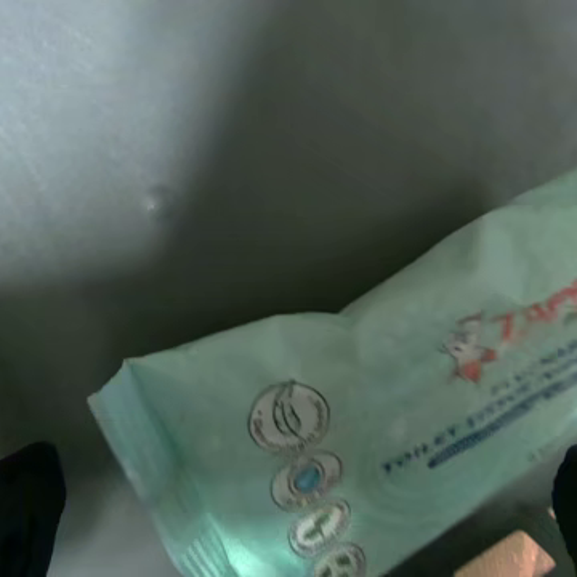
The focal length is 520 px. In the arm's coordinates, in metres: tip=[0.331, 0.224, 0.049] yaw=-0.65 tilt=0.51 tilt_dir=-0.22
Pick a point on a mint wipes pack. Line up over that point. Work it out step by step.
Mint wipes pack: at (318, 433)
Spot straight below the gripper: (299, 472)
Error right in the image ≈ 0.003 m
Error up in the image ≈ 0.007 m
Image right, in the arm's axes = (cos(yaw), sin(yaw)) = (cos(-0.65), sin(-0.65)) = (0.796, -0.605)
Image up, in the arm's axes = (-sin(yaw), cos(yaw)) = (0.605, 0.796)
Move = error right · image right + error up · image up = 0.003 · (0.796, -0.605) + 0.007 · (0.605, 0.796) = (0.007, 0.004) m
Goal = tip + move = (0.331, 0.224) + (0.007, 0.004) = (0.338, 0.228) m
Distance to move = √(0.007² + 0.004²) = 0.008 m
Lined up before the move (within 0.02 m)? 0.008 < 0.02, so yes
